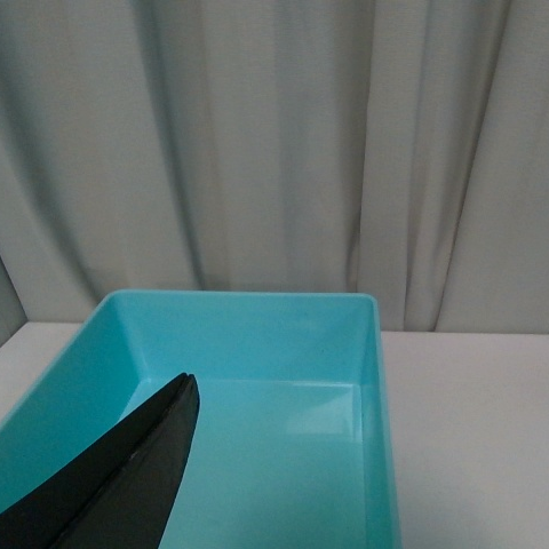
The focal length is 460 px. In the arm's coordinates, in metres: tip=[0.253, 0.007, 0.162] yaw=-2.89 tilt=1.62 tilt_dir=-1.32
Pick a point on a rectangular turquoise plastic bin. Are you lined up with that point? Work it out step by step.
Rectangular turquoise plastic bin: pixel (289, 468)
Spot straight below the gripper: below the picture
Error right in the picture ≈ -0.040 m
Error up in the picture ≈ 0.181 m
Picture right, in the arm's axes = (cos(yaw), sin(yaw)) = (cos(-2.89), sin(-2.89)) = (-0.969, -0.249)
Picture up, in the arm's axes = (-sin(yaw), cos(yaw)) = (0.249, -0.969)
Move = error right × picture right + error up × picture up = -0.040 × (-0.969, -0.249) + 0.181 × (0.249, -0.969) = (0.084, -0.165) m
Target = tip + move = (0.253, 0.007) + (0.084, -0.165) = (0.337, -0.158) m
Length of the move = √(0.084² + (-0.165)²) = 0.185 m
Lined up (within 0.02 m)? 0.185 ≥ 0.02, so no
